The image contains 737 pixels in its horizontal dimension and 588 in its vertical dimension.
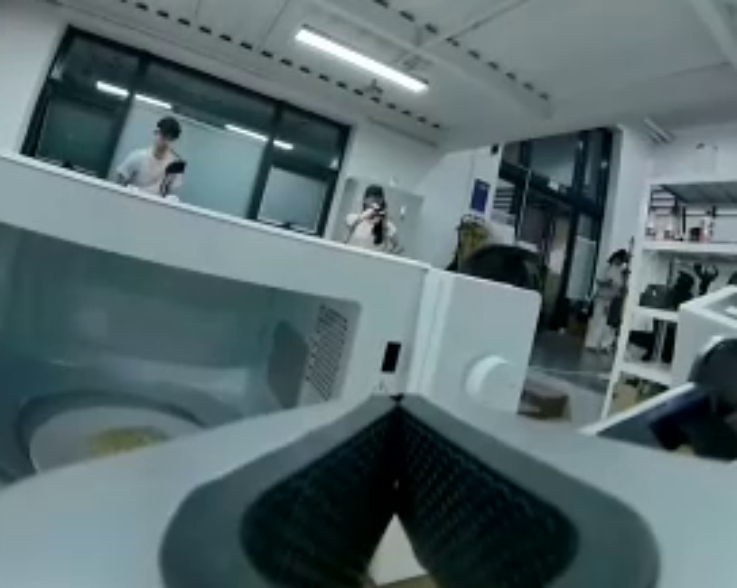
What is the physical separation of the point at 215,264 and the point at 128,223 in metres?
0.057

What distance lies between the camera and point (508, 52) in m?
3.000

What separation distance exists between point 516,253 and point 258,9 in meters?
3.408

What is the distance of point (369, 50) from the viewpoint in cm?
337.2

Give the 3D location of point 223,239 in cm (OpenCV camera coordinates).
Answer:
(-9.0, -3.1, 24.5)

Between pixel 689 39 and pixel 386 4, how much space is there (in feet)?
7.795

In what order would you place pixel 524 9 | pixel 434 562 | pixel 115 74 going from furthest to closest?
pixel 115 74 > pixel 524 9 > pixel 434 562

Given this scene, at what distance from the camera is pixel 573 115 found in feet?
11.641

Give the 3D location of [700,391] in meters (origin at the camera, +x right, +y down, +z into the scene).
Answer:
(0.113, 0.039, 0.119)

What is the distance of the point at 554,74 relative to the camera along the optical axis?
3.150 metres

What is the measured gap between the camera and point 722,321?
0.126 m

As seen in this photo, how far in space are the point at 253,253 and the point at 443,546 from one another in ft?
0.665

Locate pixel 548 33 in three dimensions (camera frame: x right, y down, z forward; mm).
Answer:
(1406, -1977, 2561)

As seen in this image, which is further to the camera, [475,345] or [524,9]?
[524,9]

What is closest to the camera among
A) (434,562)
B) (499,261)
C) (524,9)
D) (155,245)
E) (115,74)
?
(434,562)

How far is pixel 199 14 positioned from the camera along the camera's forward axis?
3.334 meters

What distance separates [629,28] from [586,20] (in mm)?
333

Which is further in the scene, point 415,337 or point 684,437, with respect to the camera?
point 415,337

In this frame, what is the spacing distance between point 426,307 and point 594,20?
314.3cm

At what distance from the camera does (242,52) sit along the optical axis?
3.927 metres

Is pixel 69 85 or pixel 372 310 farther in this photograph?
pixel 69 85

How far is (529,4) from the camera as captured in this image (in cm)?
227.1

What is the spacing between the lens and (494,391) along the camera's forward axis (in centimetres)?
30.1
